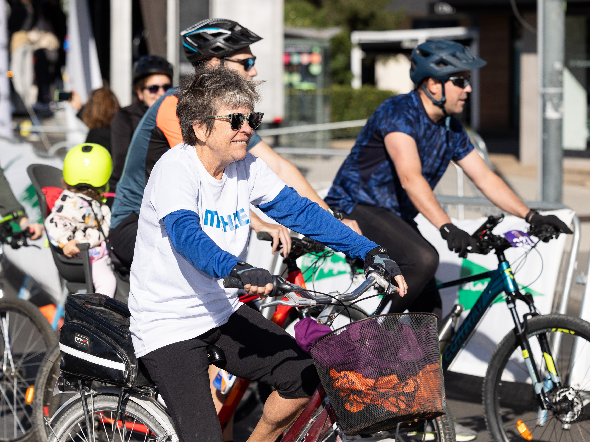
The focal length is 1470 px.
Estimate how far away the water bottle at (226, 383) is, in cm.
745.3
